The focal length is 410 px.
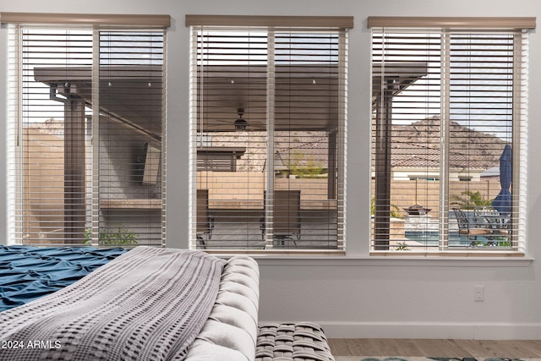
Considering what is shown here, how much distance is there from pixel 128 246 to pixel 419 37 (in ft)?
9.32

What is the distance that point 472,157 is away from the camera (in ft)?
10.8

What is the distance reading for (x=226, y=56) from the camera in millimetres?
3289

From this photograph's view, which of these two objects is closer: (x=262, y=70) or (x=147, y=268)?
(x=147, y=268)

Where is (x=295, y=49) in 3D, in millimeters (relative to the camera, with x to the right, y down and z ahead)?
(198, -1038, 3279)

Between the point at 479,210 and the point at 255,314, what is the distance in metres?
2.53

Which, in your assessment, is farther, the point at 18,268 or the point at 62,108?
the point at 62,108

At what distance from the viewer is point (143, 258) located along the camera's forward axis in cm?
191

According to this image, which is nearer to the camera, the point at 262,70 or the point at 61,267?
the point at 61,267

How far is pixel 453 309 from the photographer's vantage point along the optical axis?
323cm

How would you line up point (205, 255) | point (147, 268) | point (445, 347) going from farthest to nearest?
point (445, 347) > point (205, 255) > point (147, 268)

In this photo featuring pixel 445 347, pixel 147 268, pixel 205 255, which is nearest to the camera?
pixel 147 268

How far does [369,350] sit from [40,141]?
2.98 meters

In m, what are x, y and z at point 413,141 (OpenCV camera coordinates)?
(1.14, -0.31, 3.30)

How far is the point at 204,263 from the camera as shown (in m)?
1.93

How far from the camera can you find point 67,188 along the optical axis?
131 inches

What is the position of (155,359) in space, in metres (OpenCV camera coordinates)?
(-0.25, 0.39, 0.89)

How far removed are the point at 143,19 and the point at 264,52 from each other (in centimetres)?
96

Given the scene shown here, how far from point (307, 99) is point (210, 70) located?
80 cm

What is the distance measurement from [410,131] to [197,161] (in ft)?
5.63

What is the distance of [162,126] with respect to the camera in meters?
3.27

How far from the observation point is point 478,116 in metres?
3.29

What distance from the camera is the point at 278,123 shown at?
331 cm
